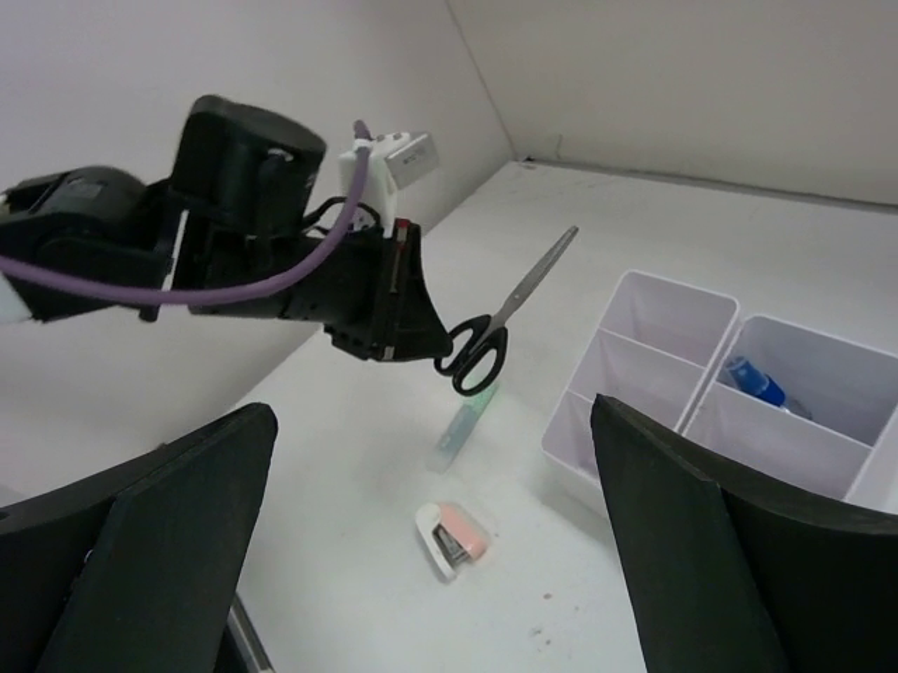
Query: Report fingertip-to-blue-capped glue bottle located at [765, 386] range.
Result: 28.5 centimeters
